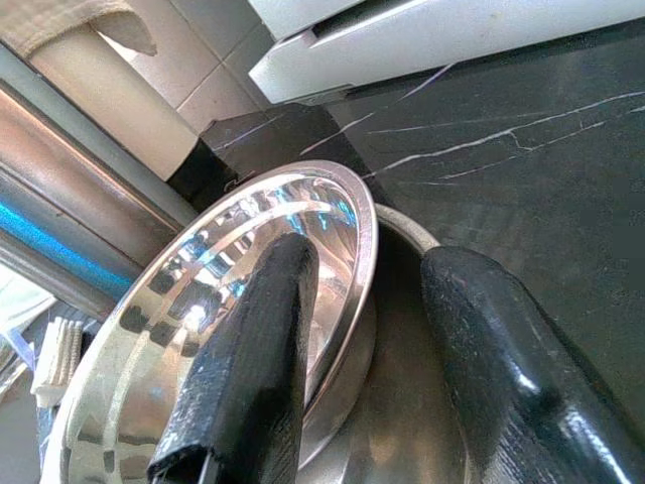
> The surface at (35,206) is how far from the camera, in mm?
Around 252 mm
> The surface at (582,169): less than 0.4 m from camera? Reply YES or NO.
YES
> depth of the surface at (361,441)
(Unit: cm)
Around 13.2 cm
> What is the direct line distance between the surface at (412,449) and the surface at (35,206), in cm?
Around 25.8 cm
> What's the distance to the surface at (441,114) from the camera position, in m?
Around 0.245 m
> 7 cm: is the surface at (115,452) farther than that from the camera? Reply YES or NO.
YES
